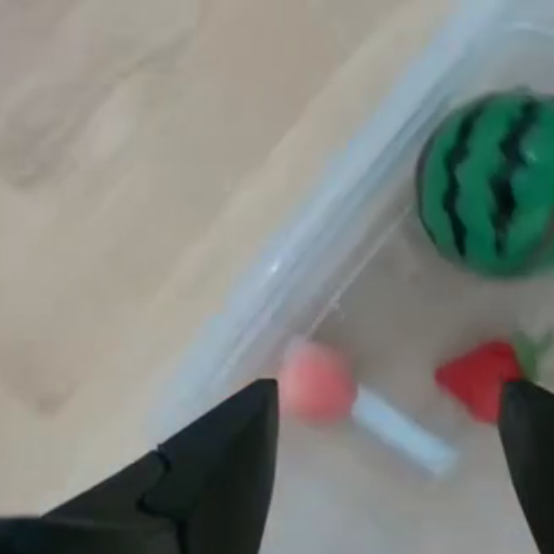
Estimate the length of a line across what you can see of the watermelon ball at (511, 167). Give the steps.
Physical span ≈ 5.5 cm
Edges: (506, 90), (519, 275)
Span in the image = sqrt((519 - 506)^2 + (275 - 90)^2) = 185 px
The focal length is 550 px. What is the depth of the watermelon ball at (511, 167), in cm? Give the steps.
Distance from the camera = focal length * physical span / span in the image = 550 * 5.5 / 185 = 16.4 cm
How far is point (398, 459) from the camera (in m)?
0.225
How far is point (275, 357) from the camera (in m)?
0.221
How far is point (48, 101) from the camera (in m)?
0.212
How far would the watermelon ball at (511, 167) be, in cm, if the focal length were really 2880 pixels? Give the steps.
Distance from the camera = focal length * physical span / span in the image = 2880 * 5.5 / 185 = 85.6 cm
